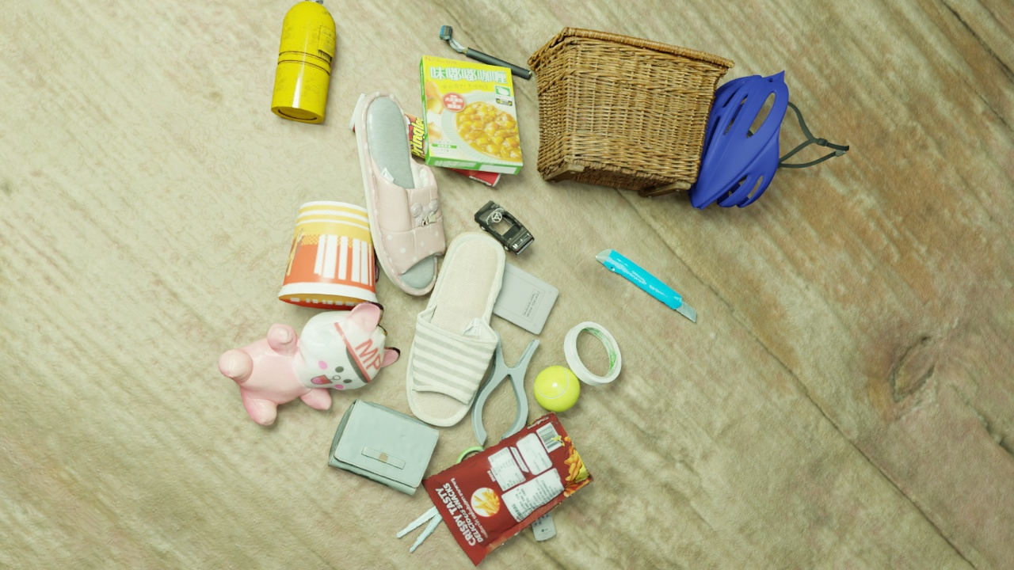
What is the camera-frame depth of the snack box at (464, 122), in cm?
100.1
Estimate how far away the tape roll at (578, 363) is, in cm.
104.3
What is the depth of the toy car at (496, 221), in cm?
102.1
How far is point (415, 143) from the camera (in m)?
0.98
